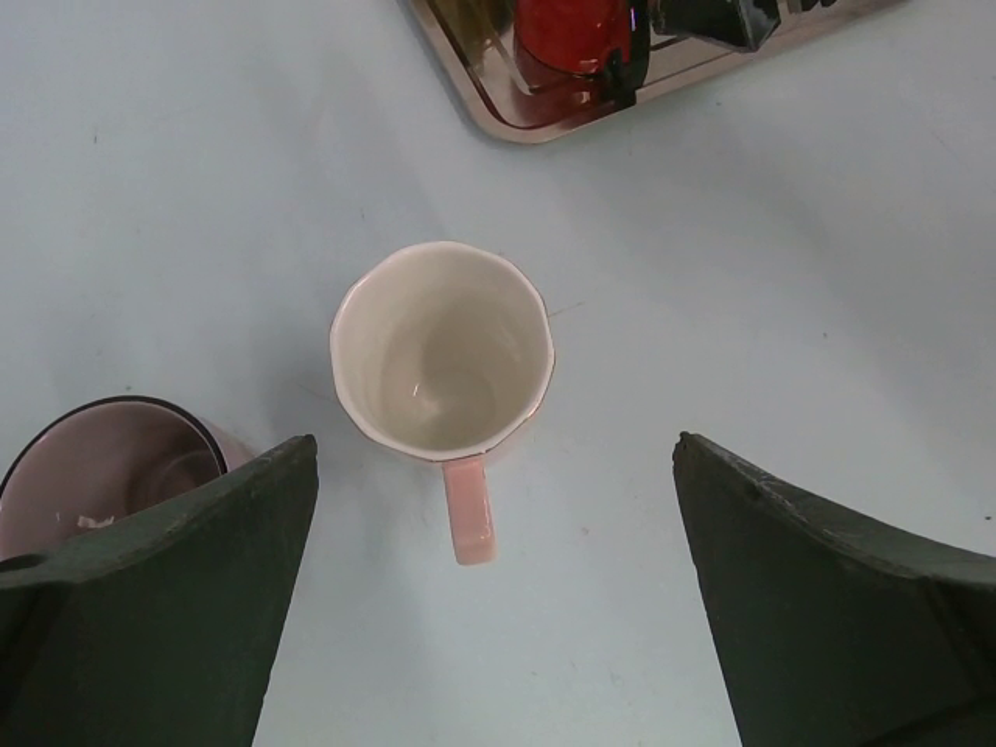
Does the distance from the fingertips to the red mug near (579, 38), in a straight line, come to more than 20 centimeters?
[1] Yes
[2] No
[1]
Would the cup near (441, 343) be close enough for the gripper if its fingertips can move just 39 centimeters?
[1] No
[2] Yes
[2]
